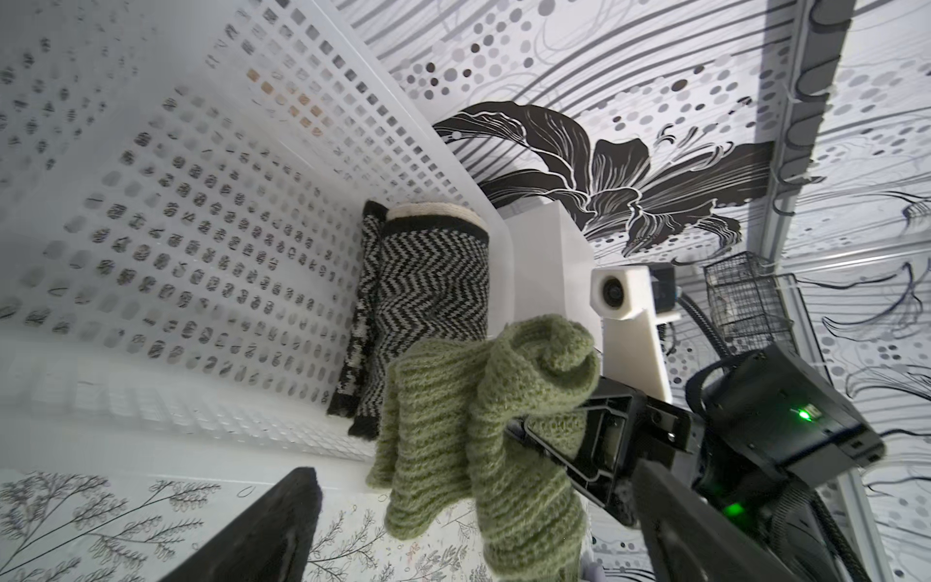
Input: If a gradient fades the image to black at its top edge, which of the black-and-white zigzag knit roll at <433, 301> or the scarf at <453, 428> would be dimmed more?
Output: The black-and-white zigzag knit roll.
Input: With depth measured from the camera, does `depth(the scarf at <453, 428>) < depth(the black-and-white zigzag knit roll at <433, 301>)` hold?
Output: Yes.
